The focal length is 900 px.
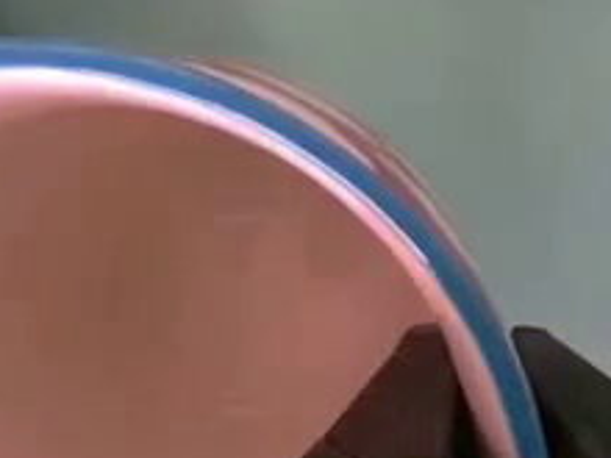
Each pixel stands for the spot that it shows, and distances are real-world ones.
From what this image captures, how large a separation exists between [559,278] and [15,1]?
0.491 feet

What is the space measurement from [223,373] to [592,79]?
0.117 meters

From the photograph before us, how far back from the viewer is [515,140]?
0.677 ft

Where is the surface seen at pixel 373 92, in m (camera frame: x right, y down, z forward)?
(0.017, -0.032, 0.212)

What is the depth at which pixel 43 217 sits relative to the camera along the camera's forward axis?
0.120 m

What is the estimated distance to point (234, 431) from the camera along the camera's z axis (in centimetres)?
12.7

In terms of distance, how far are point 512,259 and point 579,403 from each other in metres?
0.137

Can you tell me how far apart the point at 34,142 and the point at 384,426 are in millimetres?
59

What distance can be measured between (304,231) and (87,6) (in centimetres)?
12.6

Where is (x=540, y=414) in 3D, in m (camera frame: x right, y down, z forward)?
(0.022, 0.017, 0.081)

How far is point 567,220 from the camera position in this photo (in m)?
0.209

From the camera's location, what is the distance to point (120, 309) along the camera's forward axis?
12.8cm

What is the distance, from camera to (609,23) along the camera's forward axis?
19.4 centimetres

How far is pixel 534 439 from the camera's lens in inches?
3.04

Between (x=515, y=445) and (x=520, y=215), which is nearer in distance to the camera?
(x=515, y=445)

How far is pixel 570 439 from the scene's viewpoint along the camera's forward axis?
7.5cm

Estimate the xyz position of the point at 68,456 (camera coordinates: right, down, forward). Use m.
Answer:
(-0.031, 0.030, 0.125)

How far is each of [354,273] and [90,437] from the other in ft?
0.139

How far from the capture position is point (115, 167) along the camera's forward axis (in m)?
0.119
